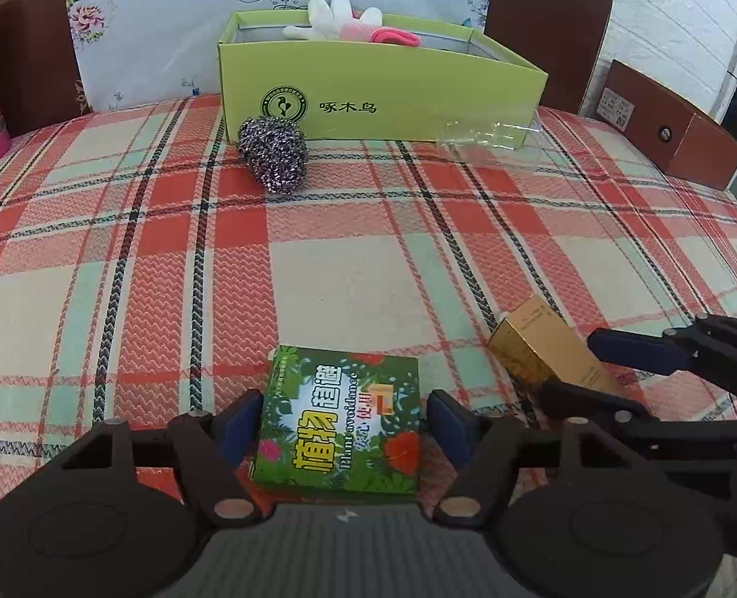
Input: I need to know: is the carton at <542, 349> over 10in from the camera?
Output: No.
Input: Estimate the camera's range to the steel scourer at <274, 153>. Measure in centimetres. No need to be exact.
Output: Around 23cm.
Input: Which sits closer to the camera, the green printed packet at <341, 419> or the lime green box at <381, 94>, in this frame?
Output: It's the green printed packet.
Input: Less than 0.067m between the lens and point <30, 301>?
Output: No.
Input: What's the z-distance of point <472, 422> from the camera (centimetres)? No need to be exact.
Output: Estimated at 11cm.
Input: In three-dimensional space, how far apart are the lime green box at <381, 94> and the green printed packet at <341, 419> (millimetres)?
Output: Close to 249mm.
